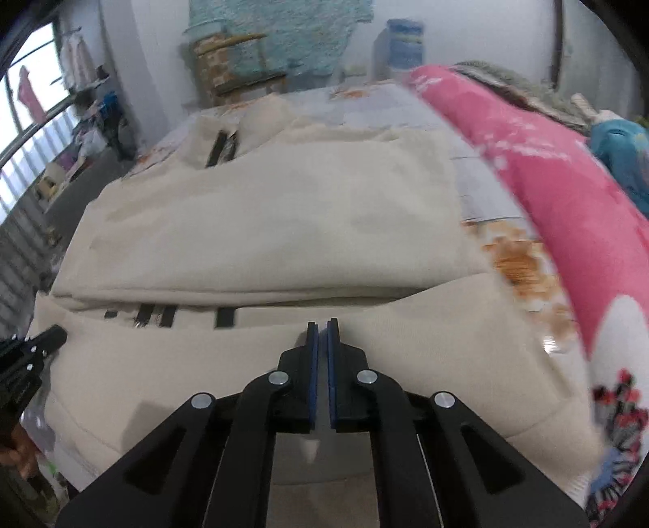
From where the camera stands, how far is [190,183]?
0.780 feet

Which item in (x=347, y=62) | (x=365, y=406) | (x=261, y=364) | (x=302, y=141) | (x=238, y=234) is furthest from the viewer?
(x=347, y=62)

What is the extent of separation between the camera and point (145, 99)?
1.059 meters

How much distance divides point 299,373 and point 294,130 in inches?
11.13

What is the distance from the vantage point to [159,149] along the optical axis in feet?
1.274

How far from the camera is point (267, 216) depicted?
0.181 m

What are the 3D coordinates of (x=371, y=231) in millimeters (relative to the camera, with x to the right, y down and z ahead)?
(32, -23, 155)

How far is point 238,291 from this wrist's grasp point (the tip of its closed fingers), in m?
0.059

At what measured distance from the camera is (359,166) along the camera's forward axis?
8.01 inches

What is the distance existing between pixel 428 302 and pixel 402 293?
0.020m

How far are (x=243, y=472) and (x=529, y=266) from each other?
0.639 ft

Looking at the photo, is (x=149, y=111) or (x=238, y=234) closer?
(x=238, y=234)

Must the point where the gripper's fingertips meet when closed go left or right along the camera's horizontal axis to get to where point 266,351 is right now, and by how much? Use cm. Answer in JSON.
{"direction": "left", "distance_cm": 3.0}

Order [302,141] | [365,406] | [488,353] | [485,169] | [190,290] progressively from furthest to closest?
[302,141] > [485,169] > [190,290] > [488,353] > [365,406]

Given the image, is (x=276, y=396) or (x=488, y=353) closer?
(x=276, y=396)

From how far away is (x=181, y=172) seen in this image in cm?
27.2

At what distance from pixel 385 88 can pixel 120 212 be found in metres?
0.550

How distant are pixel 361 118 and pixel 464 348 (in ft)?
1.156

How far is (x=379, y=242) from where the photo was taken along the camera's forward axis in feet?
0.490

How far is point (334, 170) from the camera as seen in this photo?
0.661 ft

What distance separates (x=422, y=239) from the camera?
14.7cm

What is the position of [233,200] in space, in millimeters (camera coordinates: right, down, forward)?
(-77, -59, 204)

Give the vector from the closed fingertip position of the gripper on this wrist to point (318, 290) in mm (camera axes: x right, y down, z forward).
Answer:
(-3, -24, 15)

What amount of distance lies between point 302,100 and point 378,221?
1.423ft

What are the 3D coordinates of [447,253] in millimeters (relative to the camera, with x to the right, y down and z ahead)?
(76, -9, 138)

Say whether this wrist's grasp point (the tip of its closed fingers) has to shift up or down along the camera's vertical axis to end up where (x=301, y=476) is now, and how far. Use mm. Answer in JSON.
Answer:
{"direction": "down", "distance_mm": 60}
